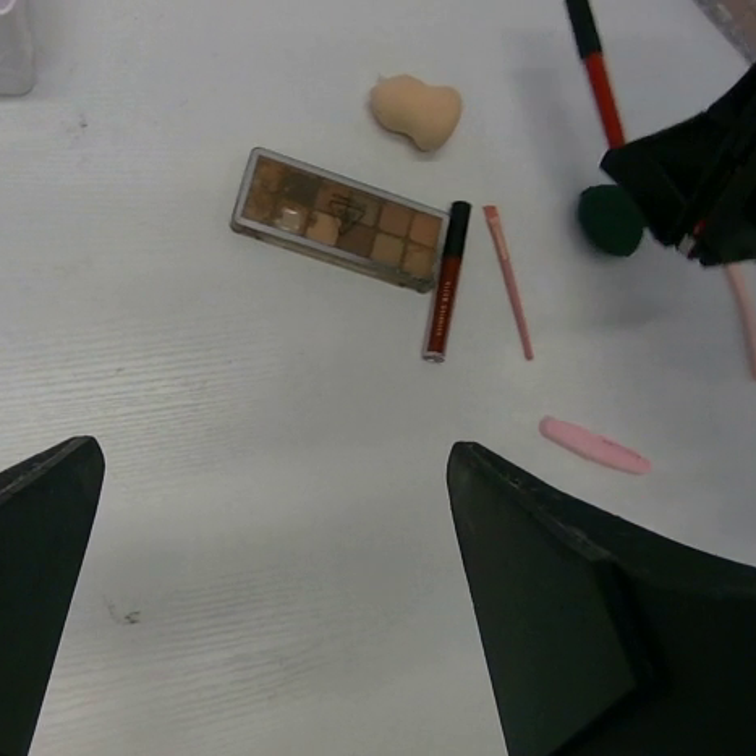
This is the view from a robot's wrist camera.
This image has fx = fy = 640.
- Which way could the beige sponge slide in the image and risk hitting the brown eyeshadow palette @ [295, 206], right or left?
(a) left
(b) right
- a
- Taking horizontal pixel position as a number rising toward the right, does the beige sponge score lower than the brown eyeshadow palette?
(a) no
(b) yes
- a
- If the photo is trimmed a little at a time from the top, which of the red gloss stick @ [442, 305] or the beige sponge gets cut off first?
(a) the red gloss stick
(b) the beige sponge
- b
